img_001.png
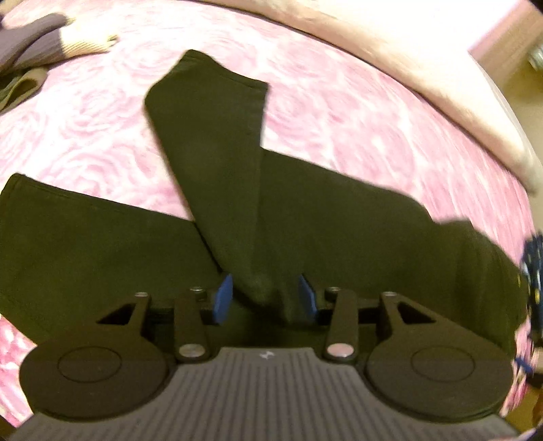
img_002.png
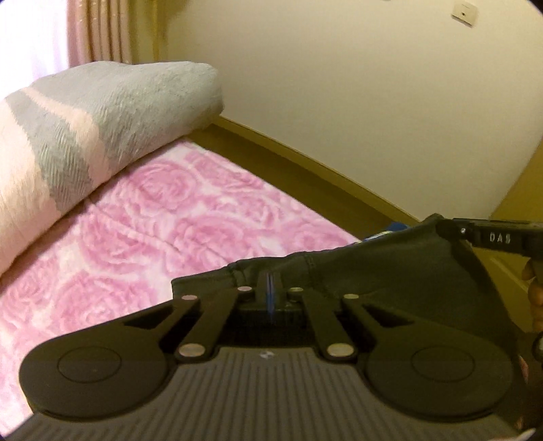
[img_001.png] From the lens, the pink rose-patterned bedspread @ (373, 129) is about 13.8 in away.
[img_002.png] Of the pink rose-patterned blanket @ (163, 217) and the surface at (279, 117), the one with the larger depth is the surface at (279, 117).
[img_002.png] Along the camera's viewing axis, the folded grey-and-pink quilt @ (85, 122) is 10.8 in out.
